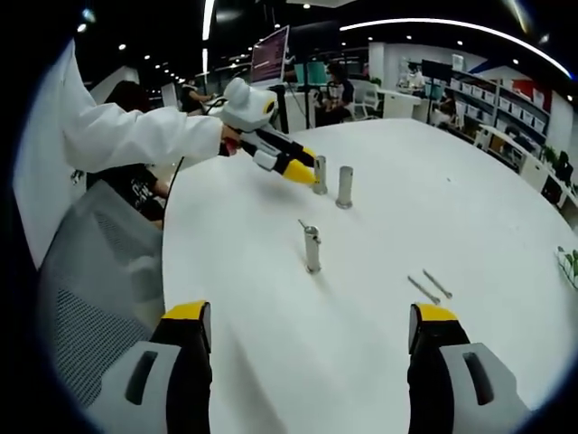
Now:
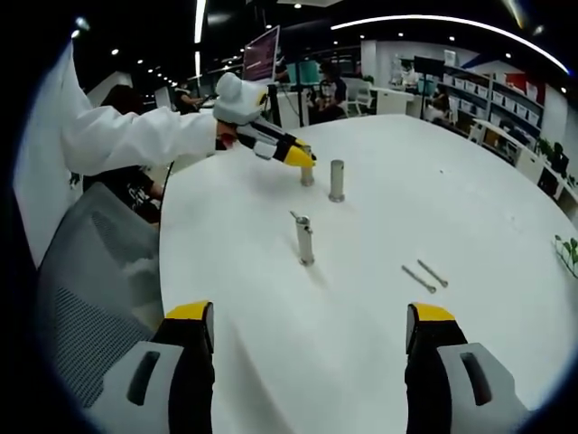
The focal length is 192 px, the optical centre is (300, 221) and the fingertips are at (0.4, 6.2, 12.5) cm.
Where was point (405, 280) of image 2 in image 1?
[410, 290]
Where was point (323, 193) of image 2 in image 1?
[331, 199]
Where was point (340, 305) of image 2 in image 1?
[344, 314]
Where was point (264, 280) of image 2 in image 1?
[269, 287]
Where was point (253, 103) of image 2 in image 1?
[260, 111]
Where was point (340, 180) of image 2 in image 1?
[349, 186]
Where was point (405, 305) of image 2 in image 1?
[407, 306]
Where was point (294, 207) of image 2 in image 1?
[302, 213]
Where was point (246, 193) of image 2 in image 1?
[252, 197]
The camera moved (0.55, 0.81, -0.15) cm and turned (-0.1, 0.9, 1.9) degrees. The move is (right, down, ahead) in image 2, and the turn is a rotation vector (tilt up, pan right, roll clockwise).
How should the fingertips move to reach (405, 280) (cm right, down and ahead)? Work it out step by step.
In image 1: (410, 290)
Lens distortion: too large to triangulate
Depth ≈ 18.6 cm
Right of the camera ≈ 11.8 cm
Down from the camera ≈ 6.6 cm
From the fingertips = (right, down, depth) − fingertips = (11.8, 6.6, 18.6) − (0.4, 6.2, 12.5) = (11.4, 0.4, 6.1) cm
Between the fingers? no
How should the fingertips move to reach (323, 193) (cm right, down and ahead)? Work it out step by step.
In image 1: (331, 199)
Lens distortion: small
Corrected for the turn = (331, 199) rotated by (0.1, -0.9, -1.9) degrees = (327, 198)
Parallax in y = 198 − 193 = 5 px, too small to triangulate
Depth ≈ 31.7 cm
Right of the camera = (x − centre x) × depth ÷ focal length = (323 − 300) × 31.7 ÷ 192 = 3.8 cm
Down from the camera = (y − centre y) × depth ÷ focal length = (193 − 221) × 31.7 ÷ 192 = -4.6 cm
From the fingertips = (right, down, depth) − fingertips = (3.8, -4.6, 31.7) − (0.4, 6.2, 12.5) = (3.4, -10.8, 19.2) cm
Between the fingers? no
